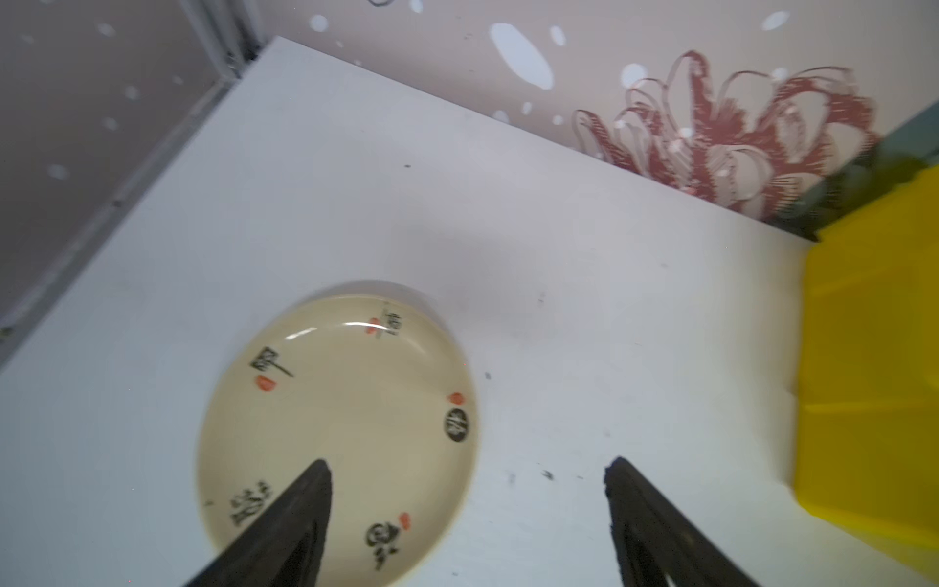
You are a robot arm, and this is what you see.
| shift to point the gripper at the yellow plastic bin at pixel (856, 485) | 9.1 in to the right, 3.9 in down |
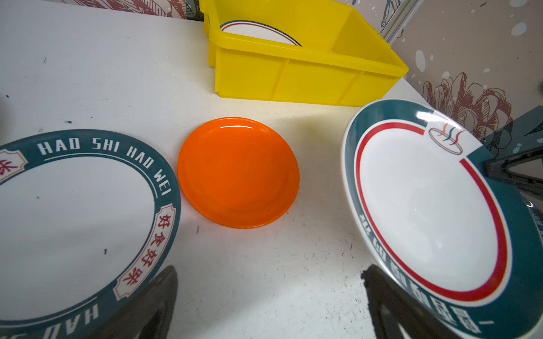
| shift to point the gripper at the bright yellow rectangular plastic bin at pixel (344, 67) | 4.9 in to the right, 3.2 in up |
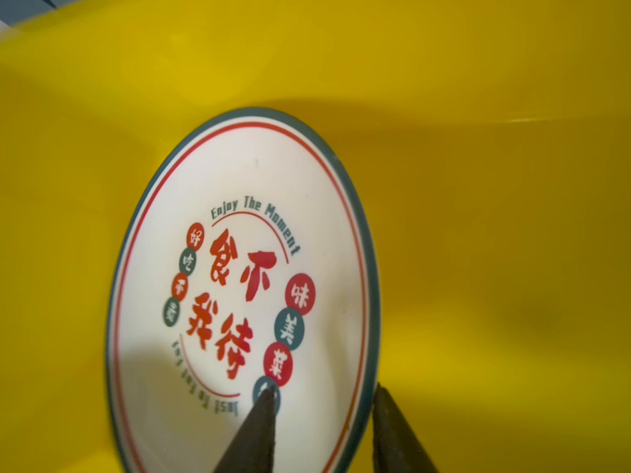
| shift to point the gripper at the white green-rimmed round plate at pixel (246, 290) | 1.6 in to the left, 0.1 in up |
